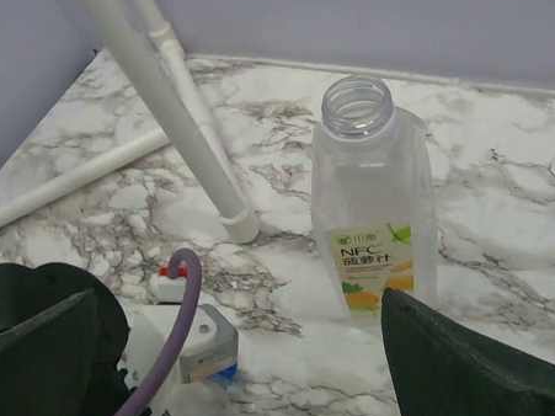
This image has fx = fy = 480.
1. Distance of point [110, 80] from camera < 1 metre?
yes
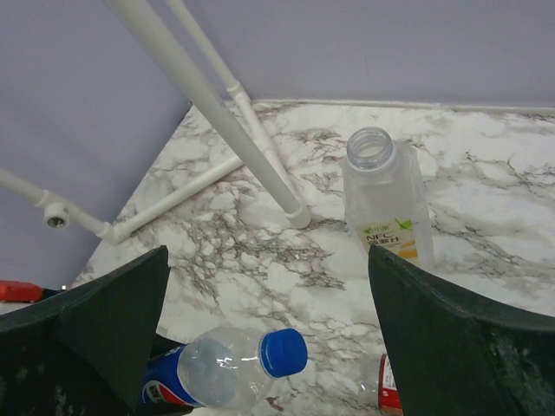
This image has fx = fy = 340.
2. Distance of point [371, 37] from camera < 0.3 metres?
no
